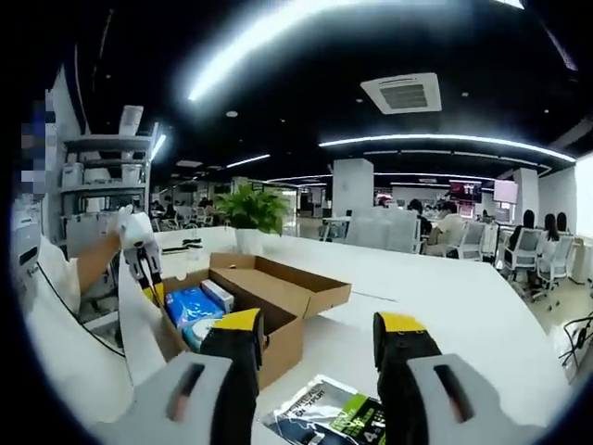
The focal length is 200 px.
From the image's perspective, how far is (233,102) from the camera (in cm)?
254.4

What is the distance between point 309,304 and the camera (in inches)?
10.08

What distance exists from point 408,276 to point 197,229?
5.783ft

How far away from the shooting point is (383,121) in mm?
2998

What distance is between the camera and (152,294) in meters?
0.273

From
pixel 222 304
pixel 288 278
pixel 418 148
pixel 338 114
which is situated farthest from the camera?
pixel 418 148

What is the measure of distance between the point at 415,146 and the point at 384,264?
442.6cm

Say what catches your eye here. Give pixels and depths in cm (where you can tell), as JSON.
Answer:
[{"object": "potted plant", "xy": [252, 211], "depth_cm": 87.0}, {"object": "white worktop", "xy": [445, 297], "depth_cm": 45.2}, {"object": "air vent", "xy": [404, 92], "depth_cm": 182.9}, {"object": "dark ceiling", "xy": [306, 56]}]

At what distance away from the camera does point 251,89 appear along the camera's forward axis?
7.366 feet

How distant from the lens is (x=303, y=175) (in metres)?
5.291

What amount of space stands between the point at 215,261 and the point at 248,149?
5.017 metres

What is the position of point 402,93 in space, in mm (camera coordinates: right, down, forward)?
(1155, -1686, 1858)

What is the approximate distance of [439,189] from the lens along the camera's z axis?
4.481 m

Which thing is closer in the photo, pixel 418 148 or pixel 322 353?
pixel 322 353

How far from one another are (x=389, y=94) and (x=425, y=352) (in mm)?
2761

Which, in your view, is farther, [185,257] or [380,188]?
[380,188]

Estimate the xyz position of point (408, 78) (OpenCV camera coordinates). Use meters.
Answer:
(1.089, -1.666, 1.528)

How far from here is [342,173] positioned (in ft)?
18.274
